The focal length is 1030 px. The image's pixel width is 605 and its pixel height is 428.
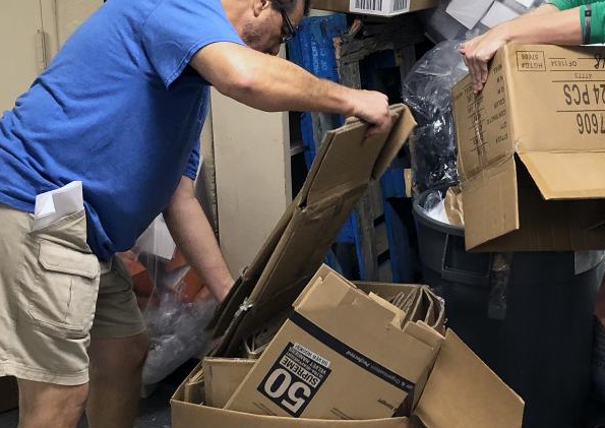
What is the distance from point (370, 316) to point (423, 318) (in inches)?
12.9

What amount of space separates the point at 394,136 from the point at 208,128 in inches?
40.3

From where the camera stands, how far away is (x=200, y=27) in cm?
178

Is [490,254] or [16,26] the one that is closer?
[490,254]

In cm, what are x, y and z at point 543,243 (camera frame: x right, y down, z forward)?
(54, 7, 227)

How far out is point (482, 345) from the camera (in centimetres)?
250

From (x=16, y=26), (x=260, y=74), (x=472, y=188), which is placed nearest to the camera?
(x=260, y=74)

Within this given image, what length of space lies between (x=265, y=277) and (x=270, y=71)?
402 millimetres

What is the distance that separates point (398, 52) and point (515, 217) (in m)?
1.33

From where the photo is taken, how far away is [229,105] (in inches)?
112

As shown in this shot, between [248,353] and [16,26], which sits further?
[16,26]

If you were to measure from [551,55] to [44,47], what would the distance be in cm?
169

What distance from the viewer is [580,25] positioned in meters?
2.05

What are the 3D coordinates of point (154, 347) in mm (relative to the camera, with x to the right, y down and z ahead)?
(-400, 363, 2842)

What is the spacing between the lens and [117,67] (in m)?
1.89

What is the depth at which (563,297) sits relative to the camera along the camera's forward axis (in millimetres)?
2457

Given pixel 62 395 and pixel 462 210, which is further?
pixel 462 210

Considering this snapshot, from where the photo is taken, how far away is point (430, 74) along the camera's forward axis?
2.90 meters

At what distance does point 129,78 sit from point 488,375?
0.87 metres

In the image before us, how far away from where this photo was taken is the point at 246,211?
2905 millimetres

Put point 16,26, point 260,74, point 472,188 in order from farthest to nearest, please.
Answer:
point 16,26 > point 472,188 > point 260,74

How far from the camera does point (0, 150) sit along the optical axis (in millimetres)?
1945

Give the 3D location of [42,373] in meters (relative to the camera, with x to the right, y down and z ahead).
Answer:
(-0.47, 0.29, 1.91)
